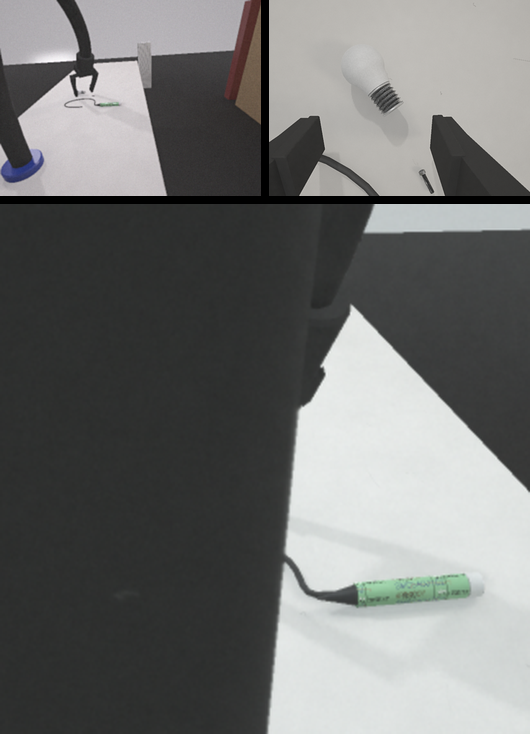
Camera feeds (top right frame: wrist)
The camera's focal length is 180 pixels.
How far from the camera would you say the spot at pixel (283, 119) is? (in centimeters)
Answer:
About 12.8 centimeters
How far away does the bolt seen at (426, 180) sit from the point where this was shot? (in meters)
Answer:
About 0.122 meters
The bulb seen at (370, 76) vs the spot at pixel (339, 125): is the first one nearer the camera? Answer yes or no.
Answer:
Yes
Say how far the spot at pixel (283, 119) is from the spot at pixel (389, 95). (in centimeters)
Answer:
About 8.2 centimeters
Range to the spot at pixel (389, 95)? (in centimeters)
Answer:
About 11.1 centimeters
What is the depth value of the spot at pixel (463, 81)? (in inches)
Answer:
About 5.2 inches
